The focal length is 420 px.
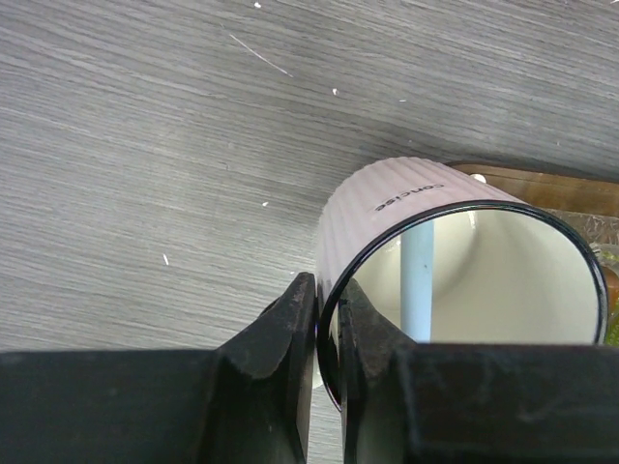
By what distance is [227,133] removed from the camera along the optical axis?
22.9 centimetres

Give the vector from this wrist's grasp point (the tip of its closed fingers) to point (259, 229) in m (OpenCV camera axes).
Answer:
(-0.034, -0.020, 0.098)

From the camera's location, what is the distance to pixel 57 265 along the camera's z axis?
0.841 feet

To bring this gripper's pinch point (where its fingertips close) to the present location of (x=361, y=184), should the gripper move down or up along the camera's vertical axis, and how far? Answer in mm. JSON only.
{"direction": "up", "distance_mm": 40}

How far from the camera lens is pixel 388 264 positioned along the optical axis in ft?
0.647

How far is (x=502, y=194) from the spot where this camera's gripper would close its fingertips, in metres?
0.066

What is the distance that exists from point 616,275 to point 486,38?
0.438 feet

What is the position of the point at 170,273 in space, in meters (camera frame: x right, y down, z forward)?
(-0.084, 0.025, 0.257)

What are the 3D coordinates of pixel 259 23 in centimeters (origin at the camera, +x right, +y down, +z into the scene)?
(-2.5, -10.4, 21.0)

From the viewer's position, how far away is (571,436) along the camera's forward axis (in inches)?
1.14

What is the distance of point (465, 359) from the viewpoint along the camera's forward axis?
33 mm

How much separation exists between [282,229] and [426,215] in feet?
0.469

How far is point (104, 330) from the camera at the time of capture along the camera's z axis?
0.890 ft

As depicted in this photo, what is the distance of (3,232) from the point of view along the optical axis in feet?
0.819

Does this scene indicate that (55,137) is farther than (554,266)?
Yes

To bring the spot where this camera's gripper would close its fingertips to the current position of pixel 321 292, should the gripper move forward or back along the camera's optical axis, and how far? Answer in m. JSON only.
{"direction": "back", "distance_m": 0.019}

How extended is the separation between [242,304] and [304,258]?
1.96 inches

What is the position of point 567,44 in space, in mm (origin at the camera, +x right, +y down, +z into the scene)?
(135, -98, 210)

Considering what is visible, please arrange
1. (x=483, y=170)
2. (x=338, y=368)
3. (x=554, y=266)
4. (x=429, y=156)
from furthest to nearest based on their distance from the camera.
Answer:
(x=429, y=156)
(x=483, y=170)
(x=554, y=266)
(x=338, y=368)

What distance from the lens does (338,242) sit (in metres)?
0.136

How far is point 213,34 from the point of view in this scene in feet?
0.696

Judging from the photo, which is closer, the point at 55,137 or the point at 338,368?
the point at 338,368

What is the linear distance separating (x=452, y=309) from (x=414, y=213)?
97 millimetres

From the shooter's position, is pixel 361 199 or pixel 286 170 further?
pixel 286 170

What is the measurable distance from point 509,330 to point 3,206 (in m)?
0.272

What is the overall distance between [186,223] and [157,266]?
0.111ft

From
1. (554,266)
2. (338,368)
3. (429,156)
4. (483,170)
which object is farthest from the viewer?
(429,156)
